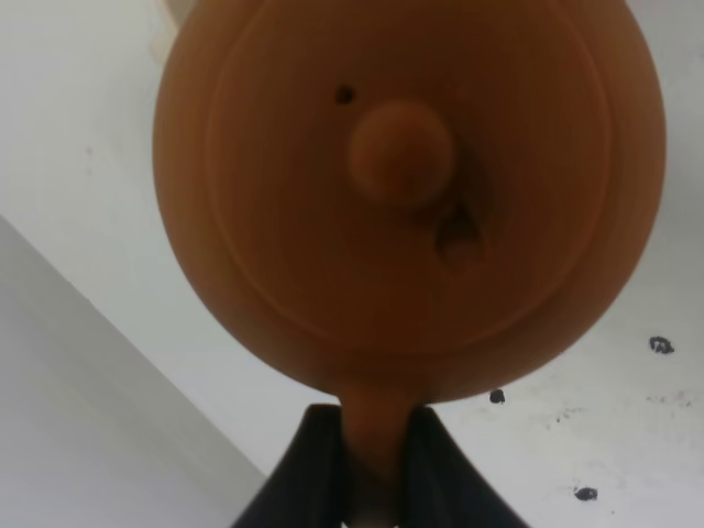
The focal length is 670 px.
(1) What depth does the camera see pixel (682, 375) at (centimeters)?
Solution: The depth is 20.9 centimeters.
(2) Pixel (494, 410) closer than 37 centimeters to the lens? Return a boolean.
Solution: true
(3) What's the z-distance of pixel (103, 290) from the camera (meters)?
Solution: I'd say 0.368 meters.
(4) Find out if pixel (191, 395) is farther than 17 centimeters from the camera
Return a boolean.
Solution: true
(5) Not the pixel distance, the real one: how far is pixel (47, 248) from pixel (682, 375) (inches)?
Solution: Roughly 12.5 inches in a straight line.
